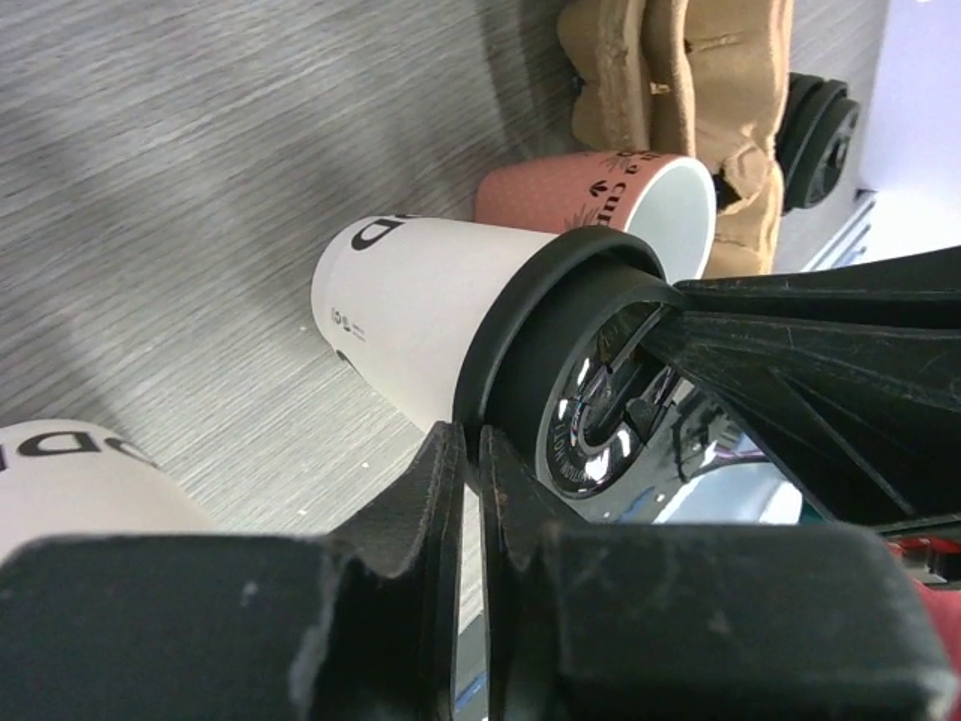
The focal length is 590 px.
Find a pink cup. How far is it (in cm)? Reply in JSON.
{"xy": [671, 217], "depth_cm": 24.3}
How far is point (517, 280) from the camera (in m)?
0.144
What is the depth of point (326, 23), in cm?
19.5
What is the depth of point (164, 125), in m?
0.174
